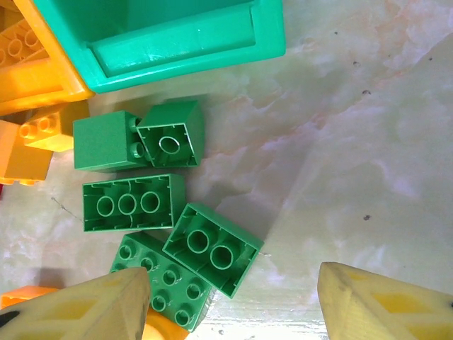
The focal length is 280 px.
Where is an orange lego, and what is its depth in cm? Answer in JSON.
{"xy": [47, 131], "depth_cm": 18.0}
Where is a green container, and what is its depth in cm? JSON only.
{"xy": [123, 44], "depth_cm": 15.2}
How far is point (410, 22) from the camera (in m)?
0.156
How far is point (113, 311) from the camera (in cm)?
6.8
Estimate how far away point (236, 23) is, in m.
0.140
